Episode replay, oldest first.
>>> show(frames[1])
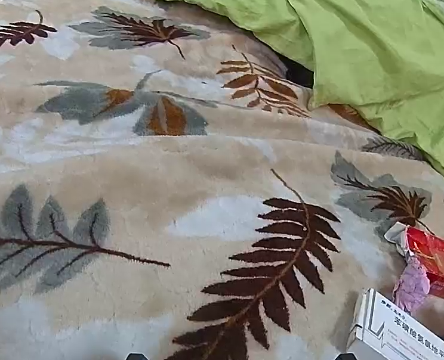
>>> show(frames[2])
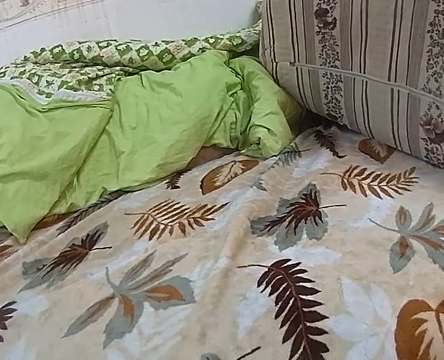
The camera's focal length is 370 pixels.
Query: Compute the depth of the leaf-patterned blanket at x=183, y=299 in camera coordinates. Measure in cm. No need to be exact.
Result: 38 centimeters.
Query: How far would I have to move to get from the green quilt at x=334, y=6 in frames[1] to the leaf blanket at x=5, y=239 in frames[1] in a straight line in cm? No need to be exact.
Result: 45 centimeters.
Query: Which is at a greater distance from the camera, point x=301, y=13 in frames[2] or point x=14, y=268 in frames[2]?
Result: Point x=301, y=13 in frames[2].
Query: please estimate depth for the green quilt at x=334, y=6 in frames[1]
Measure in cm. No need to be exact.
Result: 43 centimeters.
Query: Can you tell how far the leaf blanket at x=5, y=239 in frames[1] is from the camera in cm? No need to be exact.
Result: 15 centimeters.
